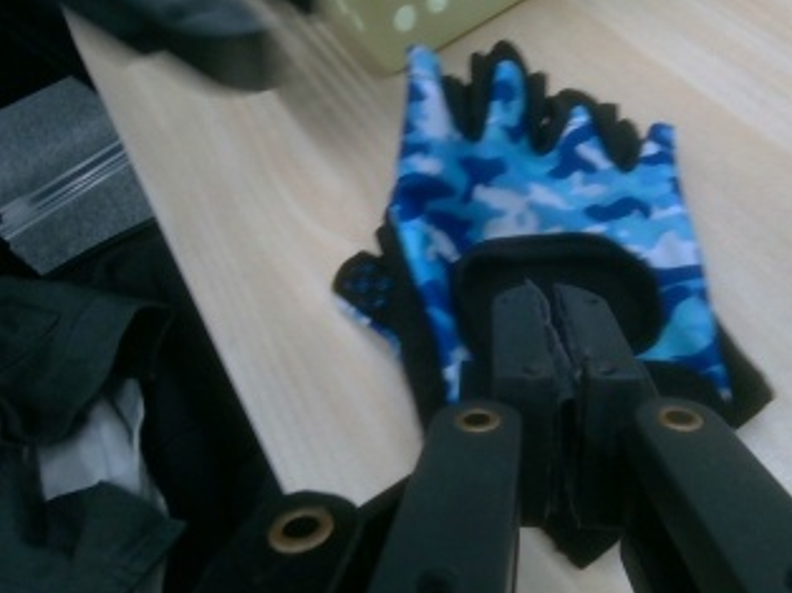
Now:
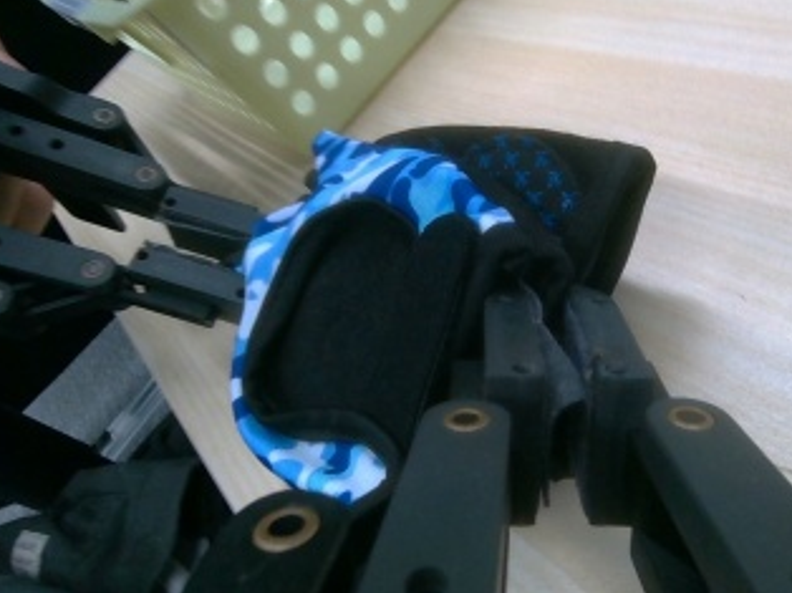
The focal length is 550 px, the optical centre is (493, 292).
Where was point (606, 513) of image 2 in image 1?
on the gripper
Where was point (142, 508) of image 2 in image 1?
[80, 337]
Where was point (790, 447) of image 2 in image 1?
hidden
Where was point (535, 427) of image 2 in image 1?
on the gripper
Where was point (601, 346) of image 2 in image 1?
on the gripper
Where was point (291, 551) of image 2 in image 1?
on the gripper
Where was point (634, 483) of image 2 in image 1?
on the gripper
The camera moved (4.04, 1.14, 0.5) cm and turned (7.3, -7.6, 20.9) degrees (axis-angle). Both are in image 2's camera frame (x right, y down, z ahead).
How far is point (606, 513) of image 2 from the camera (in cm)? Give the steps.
In image 1: it moves with the camera, so can't triangulate
Depth ~ 7.6 cm
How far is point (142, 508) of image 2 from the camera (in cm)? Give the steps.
In image 1: (80, 337)
Lens distortion: small
Corrected for the turn = (80, 337) rotated by (-7.3, 7.6, -20.9) degrees = (224, 527)
Parallax in x = 224 - 142 = 82 px
Pixels from centre = 224 - 493 = -269 px
Depth = (focal length * move right - pixels from centre * move ahead) / parallax = (550 * 4.04 - (-269) * 0.5) / 82 = (2222 - (-134.5)) / 82 = 2356.5 / 82 = 28.7 cm
